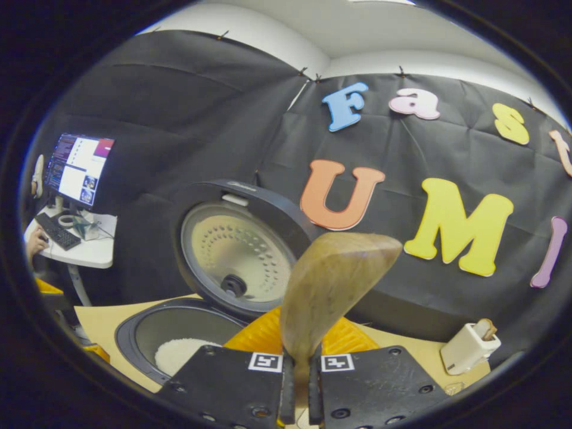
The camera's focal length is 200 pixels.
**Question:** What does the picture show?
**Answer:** A fisheye view of a gripper holding a wooden utensil in front of an open rice cooker, with colourful letters on a black cloth behind it.

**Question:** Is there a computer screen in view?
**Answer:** Yes, there is a lit screen on the left side.

**Question:** What depth would a depth sensor at the camera report for the surface at (190, 126)? Roughly is fine. Answer in a sentence.
**Answer:** As far as I can tell, the surface at (190, 126) is 74 centimetres from the camera.

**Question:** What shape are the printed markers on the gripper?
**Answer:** Square

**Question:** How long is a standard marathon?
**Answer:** About 42.2 kilometres

**Question:** If you measured from the camera, would the surface at (456, 149) or the spoon at (332, 286) be closer? Answer in a sentence.
**Answer:** Of the surface at (456, 149) and the spoon at (332, 286), the lower depth value goes to the spoon at (332, 286).

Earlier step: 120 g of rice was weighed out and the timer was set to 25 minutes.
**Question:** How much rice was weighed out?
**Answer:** 120 g of rice was weighed out.

**Question:** Need depth of the surface at (399, 279) from the camera. Roughly is fine. Tell me briefly.
**Answer:** The depth of the surface at (399, 279) is 55 centimetres.

**Question:** Which has more distance from the camera: the surface at (312, 108) or the surface at (319, 283)? Answer in a sentence.
**Answer:** Measured from the camera, the farther of the surface at (319, 283) and the surface at (312, 108) is the surface at (312, 108).

